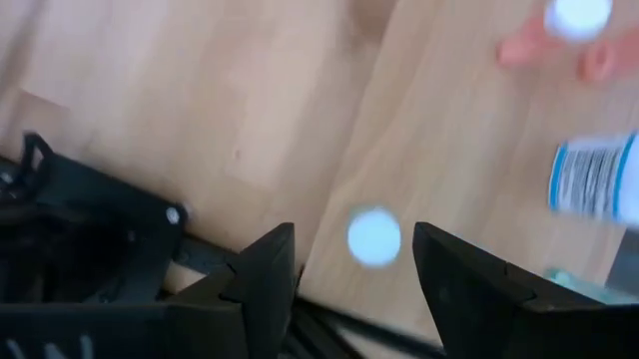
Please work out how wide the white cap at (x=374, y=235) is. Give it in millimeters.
37 millimeters.
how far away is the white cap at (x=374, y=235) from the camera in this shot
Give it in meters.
0.216 meters.
